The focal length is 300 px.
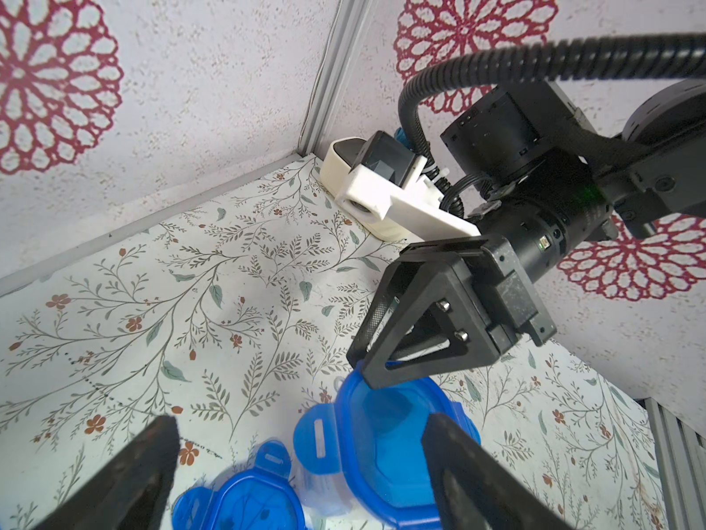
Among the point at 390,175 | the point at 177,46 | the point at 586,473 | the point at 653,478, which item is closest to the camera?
the point at 390,175

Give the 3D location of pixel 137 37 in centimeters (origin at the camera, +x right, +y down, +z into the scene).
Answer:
(-21.0, -20.8, 25.8)

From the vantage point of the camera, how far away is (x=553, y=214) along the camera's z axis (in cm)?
19.6

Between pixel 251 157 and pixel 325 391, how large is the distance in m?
0.39

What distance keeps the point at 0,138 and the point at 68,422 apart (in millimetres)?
234

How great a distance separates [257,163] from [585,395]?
65.2 cm

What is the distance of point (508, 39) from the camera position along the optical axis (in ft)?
1.47

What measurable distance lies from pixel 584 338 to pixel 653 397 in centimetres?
13.1

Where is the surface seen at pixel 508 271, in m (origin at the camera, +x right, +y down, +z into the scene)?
(0.078, 0.003, 0.166)

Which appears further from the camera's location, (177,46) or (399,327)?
(177,46)

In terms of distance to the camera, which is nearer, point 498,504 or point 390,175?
point 498,504

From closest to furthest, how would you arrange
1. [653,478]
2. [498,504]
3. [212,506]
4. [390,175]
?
[498,504] → [390,175] → [212,506] → [653,478]

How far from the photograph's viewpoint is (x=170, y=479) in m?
0.08

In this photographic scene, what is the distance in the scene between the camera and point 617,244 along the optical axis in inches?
20.49

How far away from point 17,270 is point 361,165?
0.37 metres

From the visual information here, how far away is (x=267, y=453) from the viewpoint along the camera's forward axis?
269mm

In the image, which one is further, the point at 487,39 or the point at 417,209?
the point at 487,39

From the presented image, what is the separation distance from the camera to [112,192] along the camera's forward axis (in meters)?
0.32

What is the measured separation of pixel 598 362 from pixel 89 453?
0.76 metres

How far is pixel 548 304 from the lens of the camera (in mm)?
606

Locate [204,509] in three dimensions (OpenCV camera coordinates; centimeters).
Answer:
(-12.0, 18.4, 22.5)

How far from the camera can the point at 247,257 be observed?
1.268ft

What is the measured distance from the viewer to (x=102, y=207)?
32.1 centimetres
